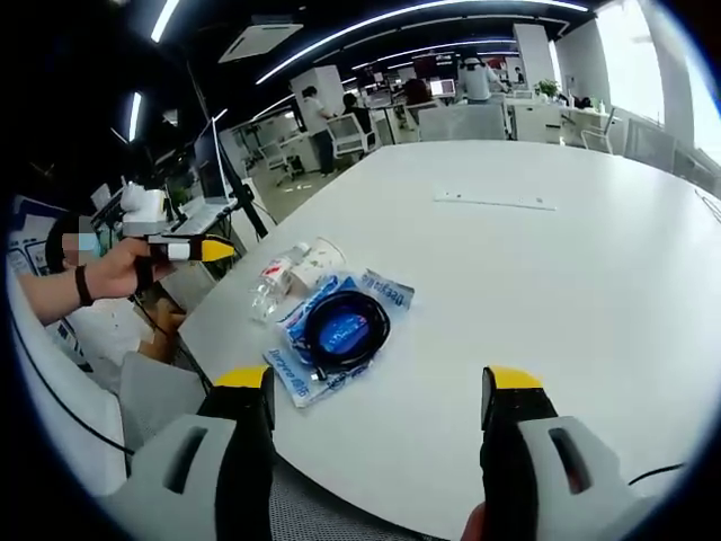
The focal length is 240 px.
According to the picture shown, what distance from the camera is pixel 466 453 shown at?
0.161 m

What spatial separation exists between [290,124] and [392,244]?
5.147m

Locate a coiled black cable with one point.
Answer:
(349, 327)

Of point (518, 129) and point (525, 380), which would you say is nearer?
point (525, 380)

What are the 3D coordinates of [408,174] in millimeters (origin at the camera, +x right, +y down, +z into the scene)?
(115, -288, 726)

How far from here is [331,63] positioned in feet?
12.468

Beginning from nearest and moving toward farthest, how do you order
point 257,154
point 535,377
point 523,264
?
point 535,377 < point 523,264 < point 257,154

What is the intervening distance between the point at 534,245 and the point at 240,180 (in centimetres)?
80.3

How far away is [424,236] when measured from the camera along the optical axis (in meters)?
0.446

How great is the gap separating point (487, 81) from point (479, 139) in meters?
1.720

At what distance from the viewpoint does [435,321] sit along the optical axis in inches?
11.66

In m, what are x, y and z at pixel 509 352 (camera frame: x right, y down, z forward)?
(0.159, 0.103, 0.230)

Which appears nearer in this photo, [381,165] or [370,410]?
[370,410]

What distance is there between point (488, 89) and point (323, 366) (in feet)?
9.441

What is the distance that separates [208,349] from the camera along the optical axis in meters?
0.357

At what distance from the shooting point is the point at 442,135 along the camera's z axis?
103.3 cm

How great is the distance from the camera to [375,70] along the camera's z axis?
8.622ft

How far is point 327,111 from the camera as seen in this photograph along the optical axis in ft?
9.698
